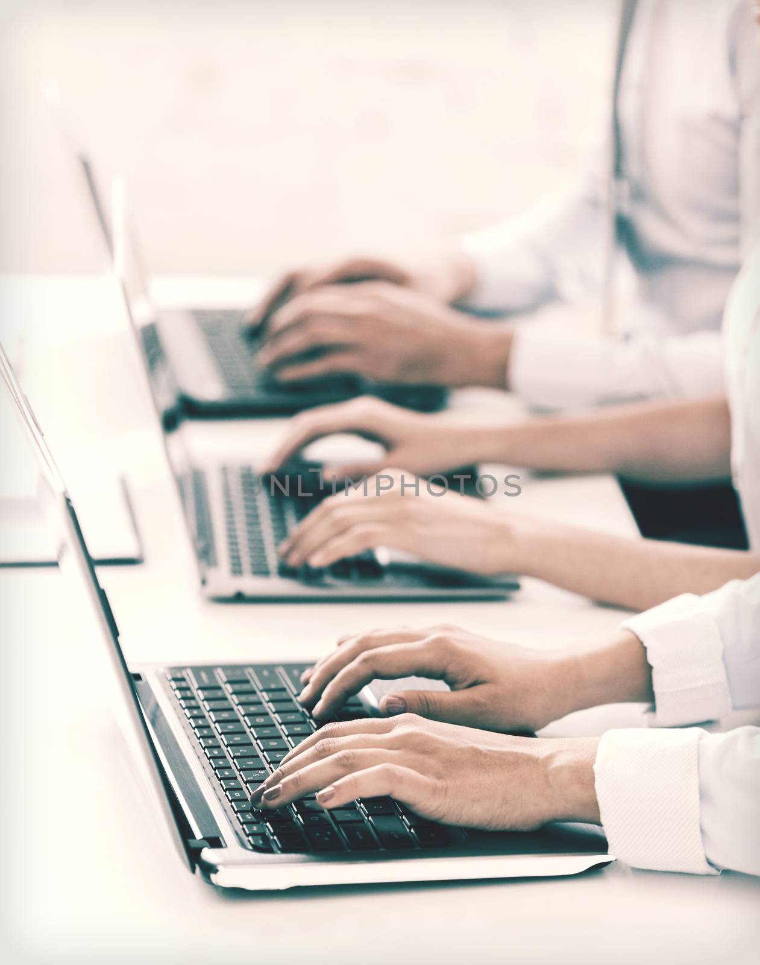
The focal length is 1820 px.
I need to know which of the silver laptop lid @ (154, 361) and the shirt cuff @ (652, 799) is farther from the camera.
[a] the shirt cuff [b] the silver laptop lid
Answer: b
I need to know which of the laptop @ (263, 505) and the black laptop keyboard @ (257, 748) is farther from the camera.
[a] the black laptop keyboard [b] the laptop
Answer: b
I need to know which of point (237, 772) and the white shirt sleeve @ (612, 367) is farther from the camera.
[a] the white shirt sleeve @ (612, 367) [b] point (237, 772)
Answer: a
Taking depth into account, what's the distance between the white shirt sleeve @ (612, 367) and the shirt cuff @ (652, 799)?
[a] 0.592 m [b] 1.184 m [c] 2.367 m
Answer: a
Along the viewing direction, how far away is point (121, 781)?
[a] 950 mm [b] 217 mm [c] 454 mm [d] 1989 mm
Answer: a
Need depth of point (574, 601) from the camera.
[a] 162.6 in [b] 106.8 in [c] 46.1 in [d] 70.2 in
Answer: c
